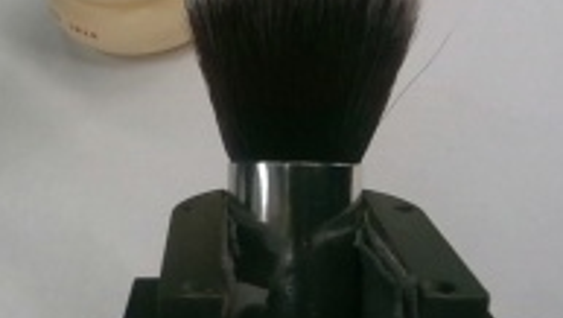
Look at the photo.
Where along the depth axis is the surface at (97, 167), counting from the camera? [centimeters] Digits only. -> 27.9
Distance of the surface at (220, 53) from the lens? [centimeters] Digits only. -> 8.1
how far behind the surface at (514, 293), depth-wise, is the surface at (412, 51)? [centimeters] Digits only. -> 7.7
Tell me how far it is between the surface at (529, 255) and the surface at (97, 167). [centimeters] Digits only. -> 18.0
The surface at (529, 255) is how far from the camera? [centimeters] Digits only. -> 23.7
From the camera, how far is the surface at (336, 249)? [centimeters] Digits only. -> 8.3
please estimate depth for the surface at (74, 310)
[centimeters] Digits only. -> 23.8
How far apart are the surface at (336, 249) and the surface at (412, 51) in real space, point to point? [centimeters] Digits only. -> 23.6
